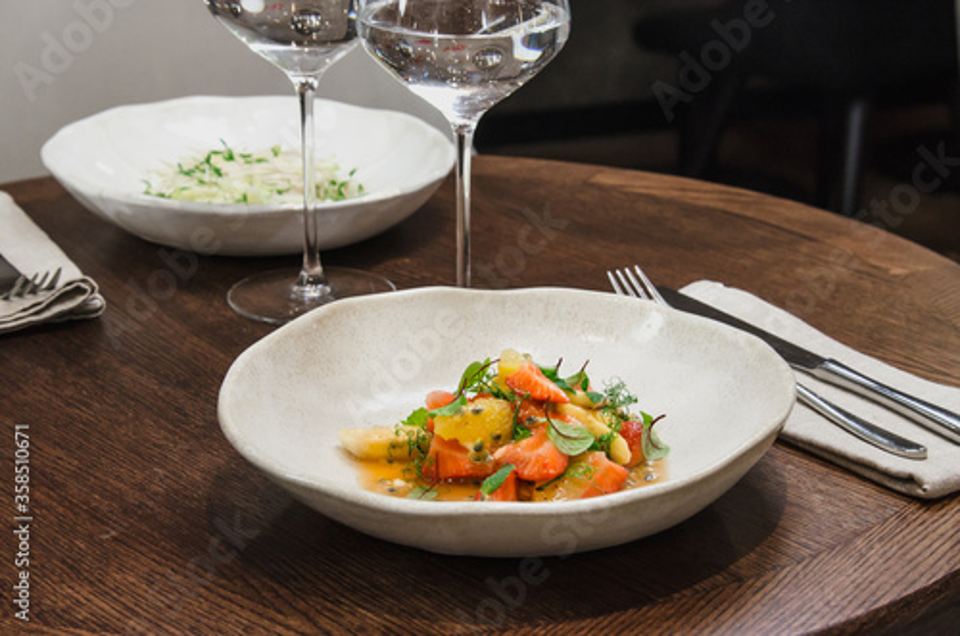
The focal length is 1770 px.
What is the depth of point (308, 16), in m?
0.873
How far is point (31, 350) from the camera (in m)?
0.865
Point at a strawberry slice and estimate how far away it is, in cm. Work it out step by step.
Position in the image: (534, 458)
Opposite edges: (494, 454), (569, 462)
Span in the image = √((569 - 494)² + (462 - 454)²) = 75 px
True span ≈ 2.9 cm
Distance from the camera = focal length × true span / span in the image = 1770 × 2.9 / 75 = 68.4 cm
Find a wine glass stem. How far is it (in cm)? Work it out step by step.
Position in the image: (310, 195)
Opposite edges: (304, 77), (313, 294)
Span in the image = √((313 - 304)² + (294 - 77)²) = 217 px
True span ≈ 11.5 cm
Distance from the camera = focal length × true span / span in the image = 1770 × 11.5 / 217 = 93.8 cm
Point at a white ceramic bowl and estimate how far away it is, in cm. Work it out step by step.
Position in the image: (467, 329)
Opposite edges: (219, 404), (790, 410)
Span in the image = √((790 - 219)² + (410 - 404)²) = 571 px
True span ≈ 24.7 cm
Distance from the camera = focal length × true span / span in the image = 1770 × 24.7 / 571 = 76.6 cm
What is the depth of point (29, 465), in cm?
75.1
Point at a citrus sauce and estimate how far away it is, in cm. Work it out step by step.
Position in the image: (465, 490)
Opposite edges: (361, 483), (665, 475)
Span in the image = √((665 - 361)² + (483 - 475)²) = 304 px
True span ≈ 12.3 cm
Distance from the camera = focal length × true span / span in the image = 1770 × 12.3 / 304 = 71.6 cm
